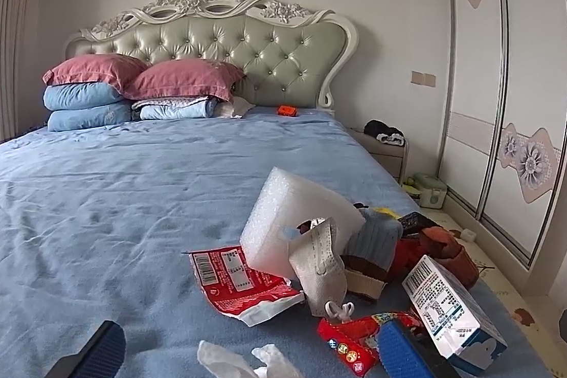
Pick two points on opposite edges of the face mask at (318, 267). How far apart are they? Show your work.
Physical size: about 4.0 cm
Endpoints: (295, 273), (342, 263)
Size in the image = sqrt((342 - 295)^2 + (273 - 263)^2) = 48 px
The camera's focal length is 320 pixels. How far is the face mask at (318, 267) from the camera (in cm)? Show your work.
Depth = focal length * physical size / size in the image = 320 * 4.0 / 48 = 26.7 cm
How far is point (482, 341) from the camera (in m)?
0.169
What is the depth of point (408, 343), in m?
0.088
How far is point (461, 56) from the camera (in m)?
1.532
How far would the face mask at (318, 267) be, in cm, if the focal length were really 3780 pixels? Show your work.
Depth = focal length * physical size / size in the image = 3780 * 4.0 / 48 = 315.0 cm
